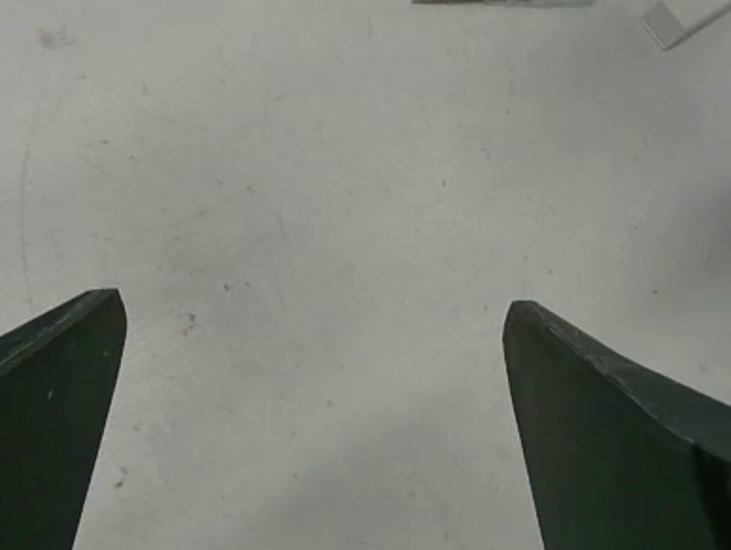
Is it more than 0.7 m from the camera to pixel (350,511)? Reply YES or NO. NO
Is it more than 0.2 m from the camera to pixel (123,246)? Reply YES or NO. YES
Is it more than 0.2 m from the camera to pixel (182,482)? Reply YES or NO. YES
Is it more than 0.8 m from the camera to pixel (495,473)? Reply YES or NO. NO
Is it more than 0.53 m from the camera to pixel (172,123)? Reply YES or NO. NO
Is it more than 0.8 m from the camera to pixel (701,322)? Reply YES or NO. NO
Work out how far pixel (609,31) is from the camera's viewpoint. 0.510 m
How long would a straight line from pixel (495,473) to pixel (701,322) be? 0.171 m
